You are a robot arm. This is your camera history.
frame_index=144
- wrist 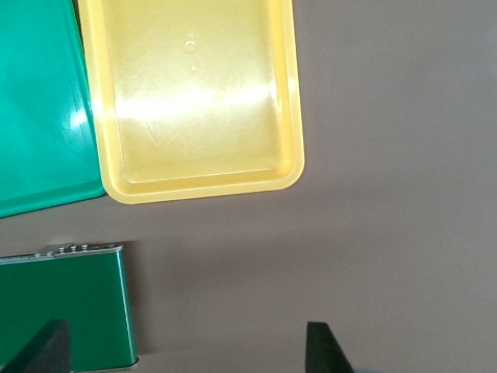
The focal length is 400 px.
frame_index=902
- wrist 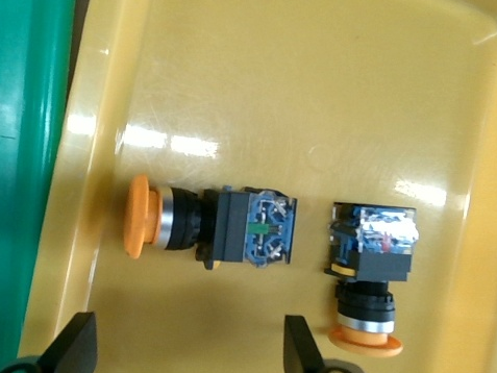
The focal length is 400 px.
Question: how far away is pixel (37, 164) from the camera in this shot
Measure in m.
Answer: 0.167 m

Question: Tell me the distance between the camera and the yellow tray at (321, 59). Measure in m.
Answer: 0.228 m

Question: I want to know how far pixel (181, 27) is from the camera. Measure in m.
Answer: 0.202 m

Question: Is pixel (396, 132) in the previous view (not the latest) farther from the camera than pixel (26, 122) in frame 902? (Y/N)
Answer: Y

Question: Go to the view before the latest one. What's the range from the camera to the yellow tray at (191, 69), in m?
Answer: 0.529 m

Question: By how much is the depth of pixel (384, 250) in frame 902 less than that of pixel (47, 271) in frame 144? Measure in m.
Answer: 0.265 m

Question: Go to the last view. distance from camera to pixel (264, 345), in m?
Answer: 0.226 m

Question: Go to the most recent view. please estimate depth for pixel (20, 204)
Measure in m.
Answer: 0.178 m

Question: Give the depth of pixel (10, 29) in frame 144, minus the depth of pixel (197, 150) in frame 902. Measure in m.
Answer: 0.298 m

